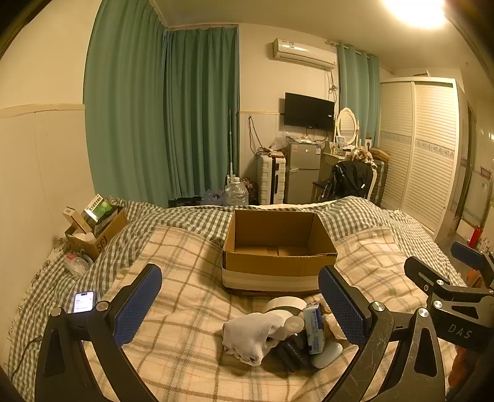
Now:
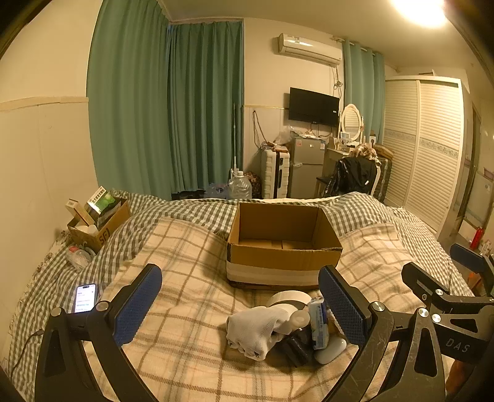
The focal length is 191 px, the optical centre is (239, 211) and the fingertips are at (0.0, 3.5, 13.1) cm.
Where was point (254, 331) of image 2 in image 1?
[249, 337]
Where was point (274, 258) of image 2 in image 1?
[270, 264]
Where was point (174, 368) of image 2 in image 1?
[171, 374]
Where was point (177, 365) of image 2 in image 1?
[174, 370]
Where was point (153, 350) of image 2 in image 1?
[150, 356]
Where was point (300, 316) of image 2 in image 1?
[295, 322]
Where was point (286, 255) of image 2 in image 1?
[281, 261]
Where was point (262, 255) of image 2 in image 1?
[258, 262]
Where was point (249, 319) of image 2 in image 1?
[245, 326]
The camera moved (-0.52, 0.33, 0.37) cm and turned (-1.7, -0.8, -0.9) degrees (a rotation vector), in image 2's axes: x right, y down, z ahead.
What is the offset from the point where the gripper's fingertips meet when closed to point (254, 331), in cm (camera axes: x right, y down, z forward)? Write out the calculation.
Match in image 1: (249, 337)
Lens distortion: too large to triangulate
Estimated depth: about 19.7 cm
Right of the camera: about 1.8 cm
Down from the camera: about 14.4 cm
Offset = (right, down, depth) - fingertips = (1.8, 14.4, 19.7) - (0.0, 3.5, 13.1) = (1.8, 10.9, 6.6) cm
Would closing now pinch that exact spot? no
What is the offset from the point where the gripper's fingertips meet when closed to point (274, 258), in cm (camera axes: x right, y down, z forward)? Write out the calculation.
Match in image 1: (270, 264)
Lens distortion: small
With the camera's turn undone = (270, 264) rotated by (1.7, 0.8, 0.9) degrees = (272, 259)
Disparity in x = 272 - 274 = -2 px, too small to triangulate
Estimated depth: about 32.3 cm
Right of the camera: about 6.1 cm
Down from the camera: about 8.1 cm
Offset = (right, down, depth) - fingertips = (6.1, 8.1, 32.3) - (0.0, 3.5, 13.1) = (6.1, 4.6, 19.2) cm
Would closing now pinch that exact spot? no
